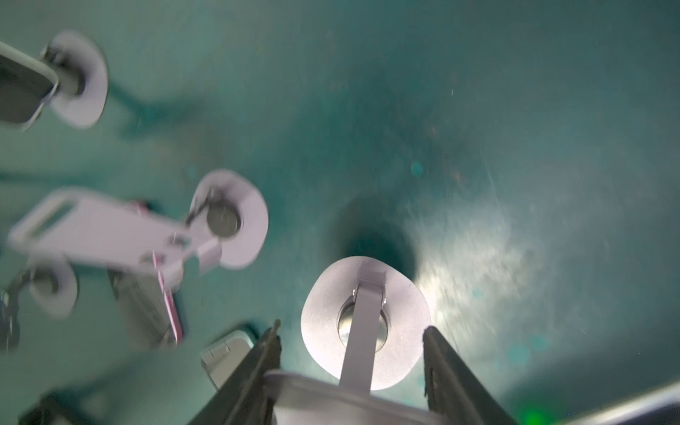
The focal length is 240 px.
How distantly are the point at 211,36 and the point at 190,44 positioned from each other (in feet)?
0.076

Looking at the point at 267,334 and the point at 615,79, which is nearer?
the point at 267,334

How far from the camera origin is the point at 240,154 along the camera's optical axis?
21.7cm

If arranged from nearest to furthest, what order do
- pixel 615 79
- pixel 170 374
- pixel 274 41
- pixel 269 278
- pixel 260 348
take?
pixel 260 348 < pixel 615 79 < pixel 274 41 < pixel 269 278 < pixel 170 374

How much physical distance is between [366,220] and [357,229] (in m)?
0.011

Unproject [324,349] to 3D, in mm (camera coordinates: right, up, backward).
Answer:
(-19, -94, -164)

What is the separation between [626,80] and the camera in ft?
0.500

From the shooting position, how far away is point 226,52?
0.208m

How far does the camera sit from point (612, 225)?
0.163 meters

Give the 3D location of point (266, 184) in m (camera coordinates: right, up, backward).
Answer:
(-0.076, 0.017, -0.215)

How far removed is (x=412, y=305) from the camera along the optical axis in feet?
0.501

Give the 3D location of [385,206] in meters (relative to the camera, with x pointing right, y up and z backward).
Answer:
(0.028, -0.002, -0.194)

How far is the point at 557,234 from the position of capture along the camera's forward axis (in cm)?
17.1

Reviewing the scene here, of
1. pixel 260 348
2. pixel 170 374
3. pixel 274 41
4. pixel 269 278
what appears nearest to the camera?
pixel 260 348

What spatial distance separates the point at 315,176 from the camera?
204mm

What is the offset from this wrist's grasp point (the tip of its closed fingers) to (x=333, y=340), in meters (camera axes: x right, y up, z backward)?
(-0.011, -0.036, -0.069)

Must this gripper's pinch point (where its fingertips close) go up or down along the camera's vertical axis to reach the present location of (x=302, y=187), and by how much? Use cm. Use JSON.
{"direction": "up", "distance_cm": 6.5}

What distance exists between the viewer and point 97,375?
294mm

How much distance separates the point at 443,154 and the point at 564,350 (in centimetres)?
16.4

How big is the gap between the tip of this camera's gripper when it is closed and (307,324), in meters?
0.081

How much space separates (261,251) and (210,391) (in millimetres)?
166

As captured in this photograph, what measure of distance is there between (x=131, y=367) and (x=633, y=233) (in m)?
0.491

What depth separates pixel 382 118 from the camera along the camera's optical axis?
18.7cm

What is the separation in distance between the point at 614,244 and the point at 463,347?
0.415ft

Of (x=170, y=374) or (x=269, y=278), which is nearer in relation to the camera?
(x=269, y=278)

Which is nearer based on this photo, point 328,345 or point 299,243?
point 328,345

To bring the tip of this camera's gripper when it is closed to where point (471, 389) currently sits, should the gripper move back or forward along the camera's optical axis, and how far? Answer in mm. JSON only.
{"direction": "back", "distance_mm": 30}
